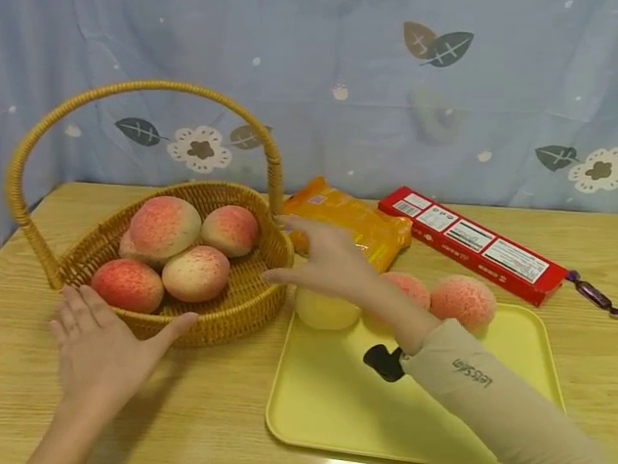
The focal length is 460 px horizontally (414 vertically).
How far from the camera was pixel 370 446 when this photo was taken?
1.418 feet

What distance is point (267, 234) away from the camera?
2.002 feet

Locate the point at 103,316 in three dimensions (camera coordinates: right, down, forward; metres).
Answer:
(-0.193, 0.088, 0.446)

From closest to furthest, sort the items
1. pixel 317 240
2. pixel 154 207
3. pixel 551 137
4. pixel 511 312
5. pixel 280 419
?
pixel 317 240 → pixel 280 419 → pixel 154 207 → pixel 511 312 → pixel 551 137

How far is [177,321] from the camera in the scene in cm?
44.9

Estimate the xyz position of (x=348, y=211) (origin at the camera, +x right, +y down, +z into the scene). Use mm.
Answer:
(58, -33, 650)

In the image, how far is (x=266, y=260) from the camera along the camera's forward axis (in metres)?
0.613

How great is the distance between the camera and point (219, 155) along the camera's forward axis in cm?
70.9

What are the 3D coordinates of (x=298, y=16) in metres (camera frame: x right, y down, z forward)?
(-0.011, -0.291, 0.562)

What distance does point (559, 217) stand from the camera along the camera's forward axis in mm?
734

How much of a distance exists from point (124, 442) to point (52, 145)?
1.572 ft

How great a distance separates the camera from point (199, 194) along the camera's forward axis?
637 mm

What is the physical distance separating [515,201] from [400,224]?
24.0 cm

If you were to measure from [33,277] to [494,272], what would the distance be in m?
0.605

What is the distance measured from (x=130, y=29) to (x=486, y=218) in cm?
59.4

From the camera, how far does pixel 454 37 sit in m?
0.559

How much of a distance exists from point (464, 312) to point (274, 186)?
0.862 ft

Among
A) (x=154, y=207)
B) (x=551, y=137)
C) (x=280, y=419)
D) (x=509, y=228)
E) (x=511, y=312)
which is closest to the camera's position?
(x=280, y=419)

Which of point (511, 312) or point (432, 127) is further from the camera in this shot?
point (432, 127)

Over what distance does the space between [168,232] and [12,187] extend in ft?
0.464

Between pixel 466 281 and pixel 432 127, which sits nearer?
pixel 466 281

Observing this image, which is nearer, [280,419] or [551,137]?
[280,419]

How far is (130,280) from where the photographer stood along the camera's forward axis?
505 mm
